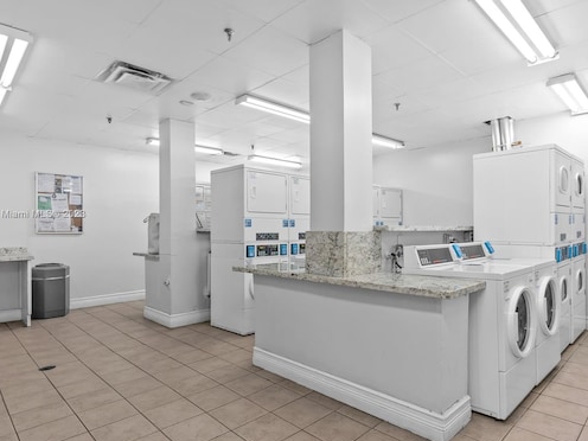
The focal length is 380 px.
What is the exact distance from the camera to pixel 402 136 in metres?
6.34

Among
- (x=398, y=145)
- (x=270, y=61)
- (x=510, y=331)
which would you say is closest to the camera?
(x=510, y=331)

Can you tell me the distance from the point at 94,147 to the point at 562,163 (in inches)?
279

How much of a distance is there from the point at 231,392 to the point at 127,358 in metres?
1.53

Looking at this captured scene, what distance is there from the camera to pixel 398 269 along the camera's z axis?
3634 millimetres

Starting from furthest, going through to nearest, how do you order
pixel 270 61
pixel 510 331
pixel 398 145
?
pixel 398 145, pixel 270 61, pixel 510 331

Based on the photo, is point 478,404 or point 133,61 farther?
point 133,61

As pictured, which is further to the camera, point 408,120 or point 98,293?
point 98,293

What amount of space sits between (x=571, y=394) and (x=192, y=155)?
5098 millimetres

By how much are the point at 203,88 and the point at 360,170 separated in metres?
2.16

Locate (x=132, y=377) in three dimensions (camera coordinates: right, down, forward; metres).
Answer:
(-1.44, 1.40, 3.49)

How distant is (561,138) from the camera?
4943mm

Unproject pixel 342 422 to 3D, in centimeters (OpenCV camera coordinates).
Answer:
(33, 136, 256)

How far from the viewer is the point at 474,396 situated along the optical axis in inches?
103

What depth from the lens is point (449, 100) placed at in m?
4.56

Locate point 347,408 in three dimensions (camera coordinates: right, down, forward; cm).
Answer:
(40, 136, 276)

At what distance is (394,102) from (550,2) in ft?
7.03

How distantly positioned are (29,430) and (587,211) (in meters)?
6.17

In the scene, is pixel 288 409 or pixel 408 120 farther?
pixel 408 120

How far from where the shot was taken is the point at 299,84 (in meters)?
4.03

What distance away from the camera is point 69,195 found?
6.66 meters

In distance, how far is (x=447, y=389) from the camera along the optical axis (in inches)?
93.0

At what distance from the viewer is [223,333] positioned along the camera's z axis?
16.0 ft
